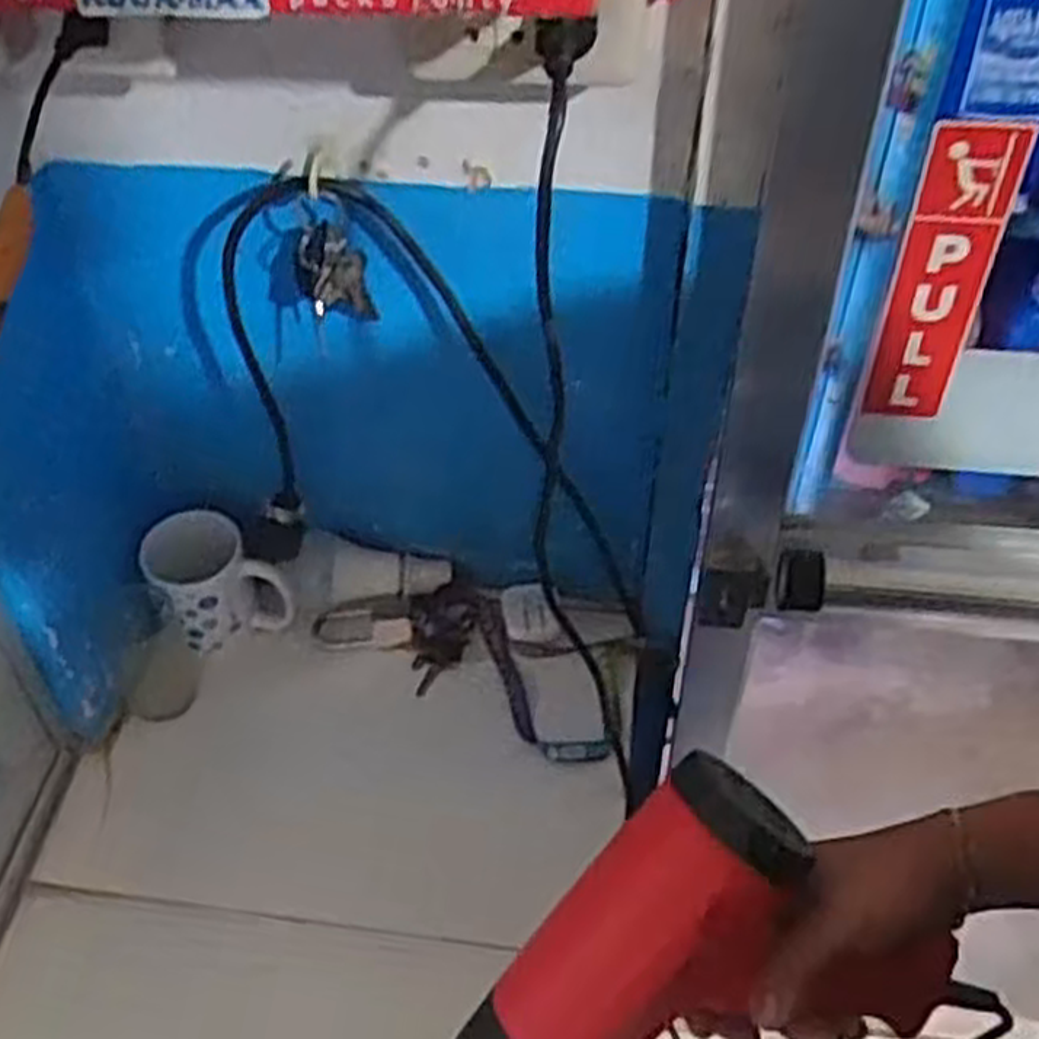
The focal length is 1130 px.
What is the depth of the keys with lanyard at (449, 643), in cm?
95.9
